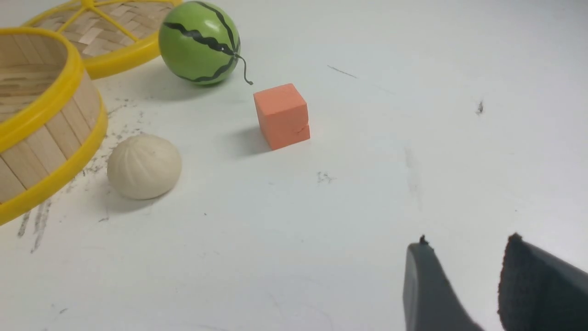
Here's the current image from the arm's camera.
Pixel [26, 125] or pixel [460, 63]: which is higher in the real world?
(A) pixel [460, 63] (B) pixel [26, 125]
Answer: (B)
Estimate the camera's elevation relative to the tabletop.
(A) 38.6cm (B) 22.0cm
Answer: (B)
